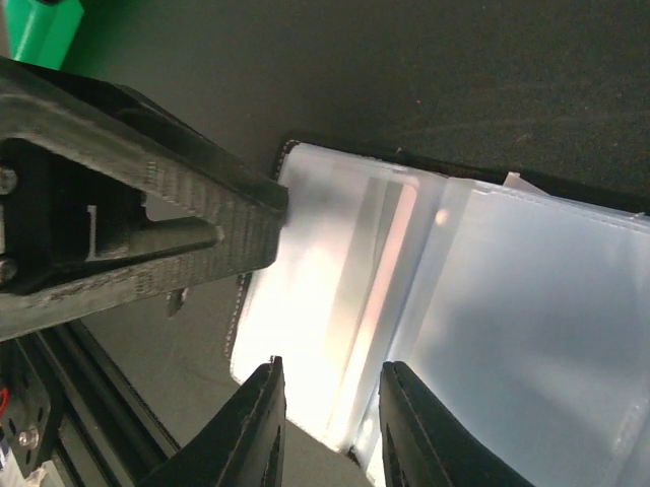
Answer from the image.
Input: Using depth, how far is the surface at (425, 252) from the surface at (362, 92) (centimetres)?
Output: about 6.7 cm
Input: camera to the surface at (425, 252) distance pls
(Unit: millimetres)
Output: about 122 mm
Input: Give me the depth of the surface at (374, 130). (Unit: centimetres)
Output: about 14.4 cm
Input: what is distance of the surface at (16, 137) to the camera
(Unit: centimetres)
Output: about 8.2 cm
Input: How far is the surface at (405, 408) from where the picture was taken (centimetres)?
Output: about 7.4 cm
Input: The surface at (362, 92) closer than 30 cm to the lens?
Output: yes
